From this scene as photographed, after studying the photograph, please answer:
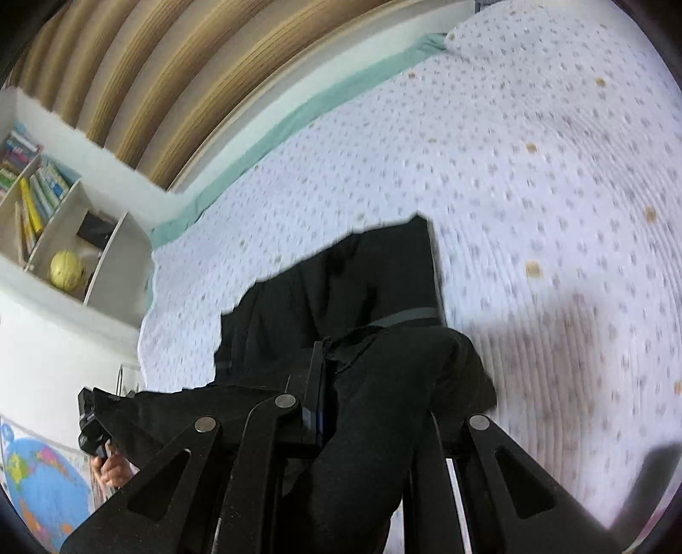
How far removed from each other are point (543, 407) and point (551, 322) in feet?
0.315

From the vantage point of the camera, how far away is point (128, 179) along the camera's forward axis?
32.45 inches

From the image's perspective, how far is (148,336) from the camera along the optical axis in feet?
2.937

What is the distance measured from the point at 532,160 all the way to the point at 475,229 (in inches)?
6.26

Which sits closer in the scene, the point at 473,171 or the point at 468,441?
the point at 468,441

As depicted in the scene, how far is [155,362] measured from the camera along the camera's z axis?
0.796 m

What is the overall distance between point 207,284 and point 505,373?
31.63 inches

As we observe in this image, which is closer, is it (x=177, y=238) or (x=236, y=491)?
(x=236, y=491)

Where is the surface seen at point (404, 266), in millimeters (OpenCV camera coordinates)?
(90, -24, 365)

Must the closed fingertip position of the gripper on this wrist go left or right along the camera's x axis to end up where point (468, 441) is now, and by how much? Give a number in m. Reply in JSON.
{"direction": "right", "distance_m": 0.037}

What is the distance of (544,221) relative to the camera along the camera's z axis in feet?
0.857

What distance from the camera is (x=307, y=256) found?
20.81 inches

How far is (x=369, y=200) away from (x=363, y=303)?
8.72 inches

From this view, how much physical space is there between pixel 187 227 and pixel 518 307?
124.0 centimetres

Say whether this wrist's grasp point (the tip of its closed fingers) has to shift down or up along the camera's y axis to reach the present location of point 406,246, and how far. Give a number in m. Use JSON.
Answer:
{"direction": "up", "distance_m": 0.091}

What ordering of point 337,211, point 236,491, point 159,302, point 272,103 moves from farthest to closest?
point 159,302 > point 272,103 > point 337,211 > point 236,491

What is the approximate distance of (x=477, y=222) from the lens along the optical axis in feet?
1.073

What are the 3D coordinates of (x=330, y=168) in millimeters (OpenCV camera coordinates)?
(-26, -283, 598)

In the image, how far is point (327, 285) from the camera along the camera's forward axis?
1.352ft

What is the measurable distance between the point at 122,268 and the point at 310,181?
1.113m

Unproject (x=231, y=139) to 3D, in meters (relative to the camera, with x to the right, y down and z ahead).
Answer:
(-0.405, -0.536, 0.805)

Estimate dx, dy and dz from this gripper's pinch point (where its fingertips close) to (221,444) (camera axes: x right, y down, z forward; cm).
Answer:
(-3.6, 1.0, -6.9)

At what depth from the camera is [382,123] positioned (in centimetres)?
54.0

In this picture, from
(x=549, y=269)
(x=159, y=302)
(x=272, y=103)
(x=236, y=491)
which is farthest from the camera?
(x=159, y=302)

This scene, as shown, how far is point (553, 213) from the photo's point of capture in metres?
0.255

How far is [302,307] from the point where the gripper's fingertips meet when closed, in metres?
0.289

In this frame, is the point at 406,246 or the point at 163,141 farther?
the point at 163,141
